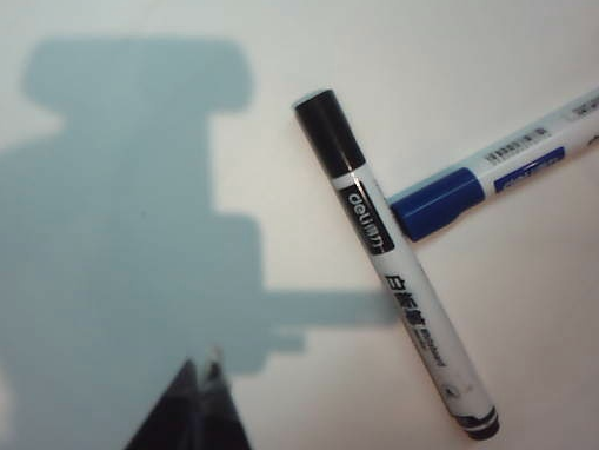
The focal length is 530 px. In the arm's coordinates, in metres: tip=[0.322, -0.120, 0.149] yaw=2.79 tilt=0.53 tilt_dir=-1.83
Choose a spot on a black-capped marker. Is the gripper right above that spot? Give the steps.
Black-capped marker: pixel (321, 119)
Going straight down, the gripper lands at: (244, 270)
Gap right in the picture ≈ 0.027 m
Gap up in the picture ≈ 0.059 m
Picture right, in the arm's axes = (cos(yaw), sin(yaw)) = (cos(2.79), sin(2.79)) = (-0.939, 0.344)
Picture up, in the arm's axes = (-sin(yaw), cos(yaw)) = (-0.344, -0.939)
Move = gap right · picture right + gap up · picture up = 0.027 · (-0.939, 0.344) + 0.059 · (-0.344, -0.939) = (-0.046, -0.046) m
New position = tip + move = (0.322, -0.120) + (-0.046, -0.046) = (0.276, -0.166) m
Length of the move = √((-0.046)² + (-0.046)²) = 0.065 m
Lined up (within 0.02 m)? 0.065 ≥ 0.02, so no
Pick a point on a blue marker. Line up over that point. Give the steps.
Blue marker: pixel (432, 203)
Going straight down, the gripper lands at: (244, 270)
Gap right in the picture ≈ 0.069 m
Gap up in the picture ≈ 0.030 m
Picture right, in the arm's axes = (cos(yaw), sin(yaw)) = (cos(2.79), sin(2.79)) = (-0.939, 0.344)
Picture up, in the arm's axes = (-sin(yaw), cos(yaw)) = (-0.344, -0.939)
Move = gap right · picture right + gap up · picture up = 0.069 · (-0.939, 0.344) + 0.030 · (-0.344, -0.939) = (-0.075, -0.004) m
New position = tip + move = (0.322, -0.120) + (-0.075, -0.004) = (0.247, -0.124) m
Length of the move = √((-0.075)² + (-0.004)²) = 0.075 m
Already lined up (within 0.02 m)? 0.075 ≥ 0.02, so no
